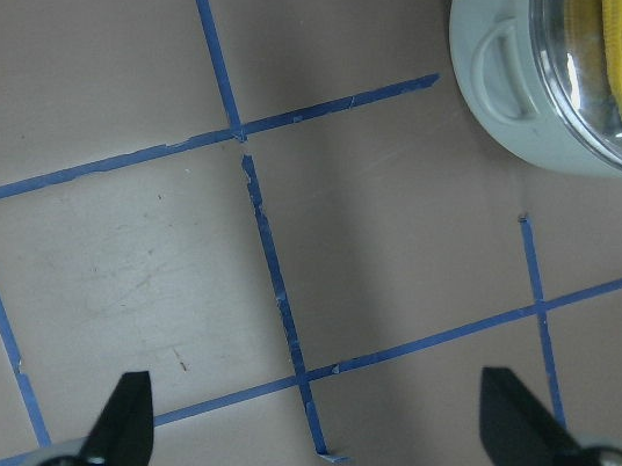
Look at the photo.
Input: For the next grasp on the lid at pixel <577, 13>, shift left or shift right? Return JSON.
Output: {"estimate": "right"}
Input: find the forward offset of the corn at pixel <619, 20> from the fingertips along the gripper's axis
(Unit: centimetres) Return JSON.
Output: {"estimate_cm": 26.8}
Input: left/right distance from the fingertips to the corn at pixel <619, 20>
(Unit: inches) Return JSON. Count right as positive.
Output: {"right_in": 9.9}
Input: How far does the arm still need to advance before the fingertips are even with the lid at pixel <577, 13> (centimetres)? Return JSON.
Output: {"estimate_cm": 30.5}
